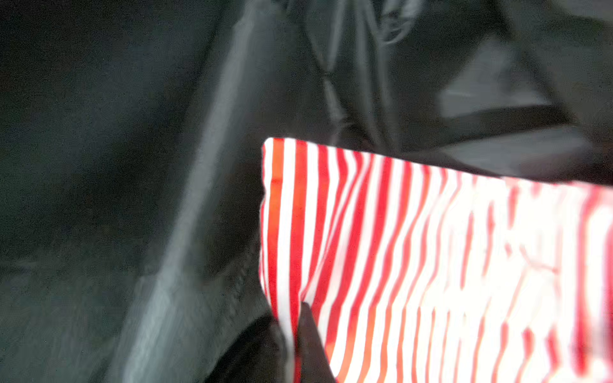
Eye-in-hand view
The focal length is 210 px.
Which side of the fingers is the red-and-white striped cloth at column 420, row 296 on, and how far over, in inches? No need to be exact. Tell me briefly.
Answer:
Probably 3 inches right.
